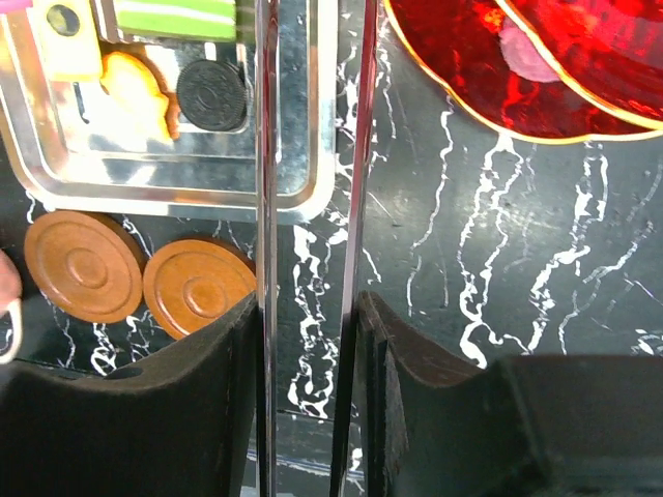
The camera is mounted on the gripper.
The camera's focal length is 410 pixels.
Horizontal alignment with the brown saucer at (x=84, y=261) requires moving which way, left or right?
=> left
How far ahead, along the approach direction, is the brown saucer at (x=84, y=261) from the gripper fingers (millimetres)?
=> 140
